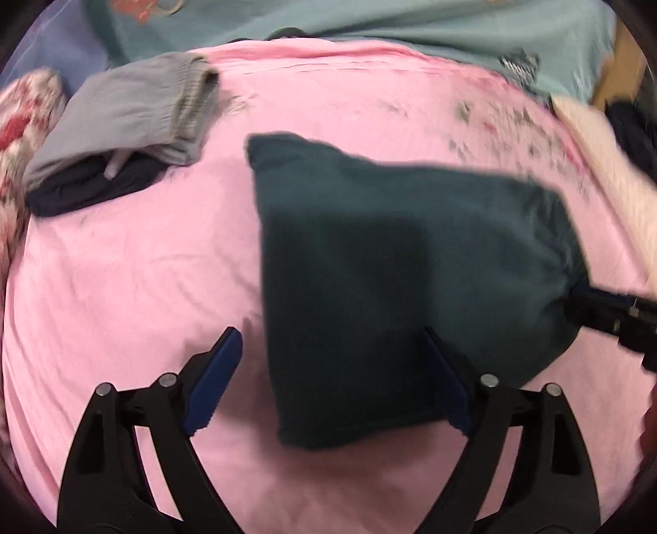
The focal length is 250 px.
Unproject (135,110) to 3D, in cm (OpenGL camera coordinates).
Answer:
(-14.8, 11.6, -12.5)

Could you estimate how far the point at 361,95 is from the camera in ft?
0.773

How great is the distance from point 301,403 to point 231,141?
208 millimetres

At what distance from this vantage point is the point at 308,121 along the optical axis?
0.684ft

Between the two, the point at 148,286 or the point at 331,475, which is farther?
the point at 148,286

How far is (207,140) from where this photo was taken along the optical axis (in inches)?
7.69

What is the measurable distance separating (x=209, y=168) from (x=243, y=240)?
0.264 feet

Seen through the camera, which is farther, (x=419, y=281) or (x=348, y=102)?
(x=348, y=102)

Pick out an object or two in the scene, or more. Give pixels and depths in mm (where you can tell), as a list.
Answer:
- folded grey garment [131, 110]
- dark teal pants [390, 267]: 116 mm
- cream cushion [595, 164]
- pink bedsheet [122, 287]: 133 mm

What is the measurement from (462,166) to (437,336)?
17.2 centimetres

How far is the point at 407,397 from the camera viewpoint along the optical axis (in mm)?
99

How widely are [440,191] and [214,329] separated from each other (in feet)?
0.500

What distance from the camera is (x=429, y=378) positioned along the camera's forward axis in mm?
102

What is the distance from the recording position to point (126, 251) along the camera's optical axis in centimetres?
14.4

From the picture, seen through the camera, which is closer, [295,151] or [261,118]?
[295,151]

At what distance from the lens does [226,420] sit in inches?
4.09

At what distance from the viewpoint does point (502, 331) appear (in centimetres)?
10.7

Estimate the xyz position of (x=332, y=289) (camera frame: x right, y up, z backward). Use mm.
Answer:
(2, -12, -111)
